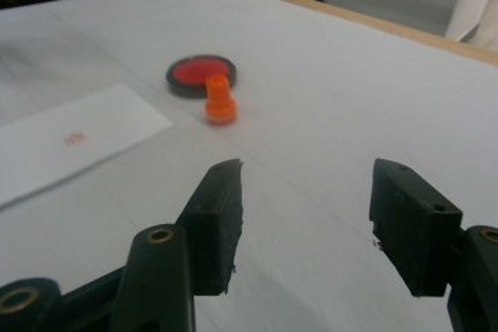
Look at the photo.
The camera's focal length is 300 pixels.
real length of the orange nozzle? Answer in mm. Return JSON.
=> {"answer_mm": 39}
What width must the gripper clear to close on the orange nozzle? Answer in mm. Return JSON.
=> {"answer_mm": 20}
Can you tell how far the orange nozzle is from the camera? Answer in mm. Return JSON.
=> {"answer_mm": 249}
